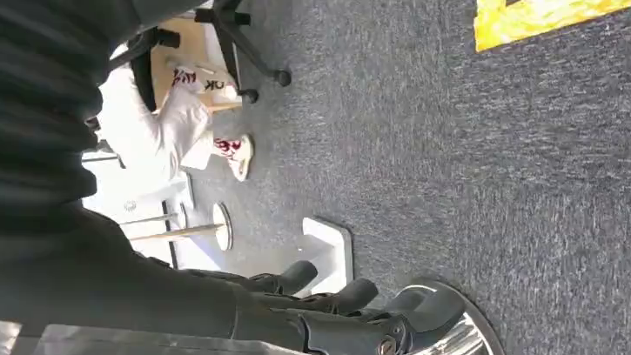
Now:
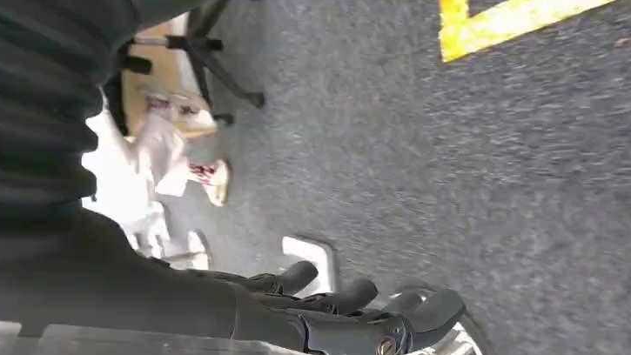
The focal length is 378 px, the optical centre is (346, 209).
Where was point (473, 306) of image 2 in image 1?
[488, 304]
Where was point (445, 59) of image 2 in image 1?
[478, 48]
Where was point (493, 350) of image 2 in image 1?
[505, 349]
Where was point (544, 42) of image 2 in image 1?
[587, 36]
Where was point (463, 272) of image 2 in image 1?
[480, 270]
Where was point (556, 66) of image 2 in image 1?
[598, 64]
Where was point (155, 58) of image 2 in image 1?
[183, 31]
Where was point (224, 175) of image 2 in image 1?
[248, 151]
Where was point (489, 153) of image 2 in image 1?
[517, 151]
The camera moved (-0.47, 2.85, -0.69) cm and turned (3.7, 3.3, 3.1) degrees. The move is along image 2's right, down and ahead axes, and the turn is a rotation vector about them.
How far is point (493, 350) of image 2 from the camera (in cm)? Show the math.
In image 1: (505, 349)
Lens distortion: small
With the camera's turn undone = (505, 349) rotated by (-3.7, -3.3, -3.1) degrees = (492, 365)
Shift in y = 365 - 350 = 15 px
Pixels from centre = 365 - 209 = 156 px
Depth = (focal length × move down - pixels from centre × move ahead) / shift = (378 × 2.85 - 156 × (-0.69)) / 15 = (1077.3 - (-107.64)) / 15 = 1184.94 / 15 = 79.0 cm
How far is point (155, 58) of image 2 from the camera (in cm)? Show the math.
In image 1: (183, 31)
Lens distortion: small
With the camera's turn undone = (183, 31) rotated by (-3.7, -3.3, -3.1) degrees = (153, 65)
Shift in y = 65 - 58 = 7 px, too small to triangulate
Depth by eye ≈ 158.1 cm
